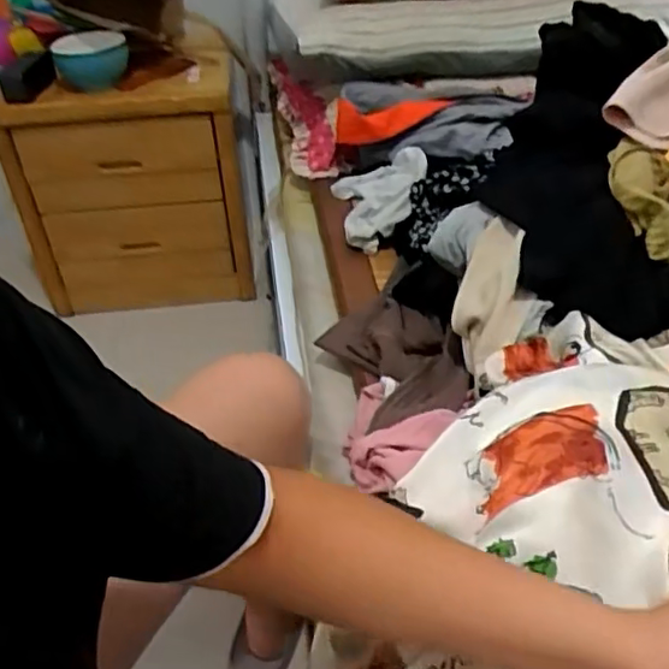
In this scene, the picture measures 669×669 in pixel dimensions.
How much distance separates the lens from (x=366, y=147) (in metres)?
1.083

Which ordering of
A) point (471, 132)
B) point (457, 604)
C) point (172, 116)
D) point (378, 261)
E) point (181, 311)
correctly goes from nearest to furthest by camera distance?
1. point (457, 604)
2. point (378, 261)
3. point (471, 132)
4. point (172, 116)
5. point (181, 311)

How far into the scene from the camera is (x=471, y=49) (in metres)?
1.111

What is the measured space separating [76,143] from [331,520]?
110.4 cm

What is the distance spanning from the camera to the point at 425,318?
776mm

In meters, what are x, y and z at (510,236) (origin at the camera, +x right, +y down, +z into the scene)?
(0.185, -0.103, 0.724)

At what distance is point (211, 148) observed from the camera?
1310 millimetres

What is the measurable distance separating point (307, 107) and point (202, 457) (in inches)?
40.31

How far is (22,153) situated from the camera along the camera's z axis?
131.3 cm

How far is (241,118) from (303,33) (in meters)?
0.461

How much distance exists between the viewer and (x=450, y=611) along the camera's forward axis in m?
0.399

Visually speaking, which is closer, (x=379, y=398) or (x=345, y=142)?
(x=379, y=398)

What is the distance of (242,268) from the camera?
153.3cm

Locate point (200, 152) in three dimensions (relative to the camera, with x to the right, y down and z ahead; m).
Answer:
(-0.258, -0.350, 1.310)

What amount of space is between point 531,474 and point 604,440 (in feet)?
0.212

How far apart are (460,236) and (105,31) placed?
90.2 cm

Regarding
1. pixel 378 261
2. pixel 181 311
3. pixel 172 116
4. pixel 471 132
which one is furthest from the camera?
pixel 181 311

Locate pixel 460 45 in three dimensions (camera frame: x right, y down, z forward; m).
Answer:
(0.203, -0.467, 1.111)

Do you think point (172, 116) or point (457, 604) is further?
point (172, 116)

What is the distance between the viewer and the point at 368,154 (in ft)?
3.594

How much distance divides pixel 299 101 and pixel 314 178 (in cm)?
24.3

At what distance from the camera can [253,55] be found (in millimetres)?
1432

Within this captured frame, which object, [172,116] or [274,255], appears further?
[172,116]
